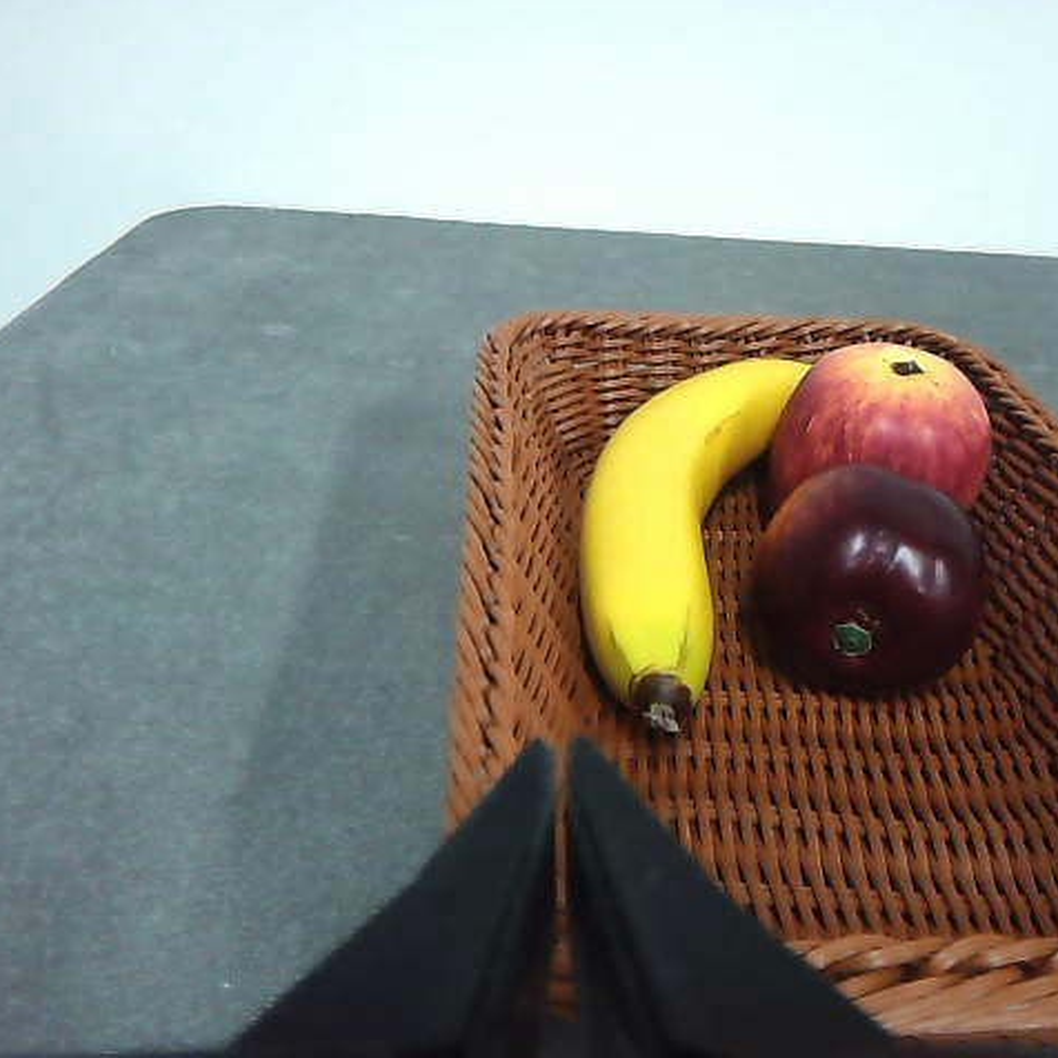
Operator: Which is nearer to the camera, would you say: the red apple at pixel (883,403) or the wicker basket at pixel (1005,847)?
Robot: the wicker basket
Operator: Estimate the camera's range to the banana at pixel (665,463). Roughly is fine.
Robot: roughly 32 cm
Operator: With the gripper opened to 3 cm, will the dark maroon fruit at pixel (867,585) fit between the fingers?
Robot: no
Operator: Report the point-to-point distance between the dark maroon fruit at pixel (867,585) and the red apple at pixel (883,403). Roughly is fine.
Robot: roughly 7 cm
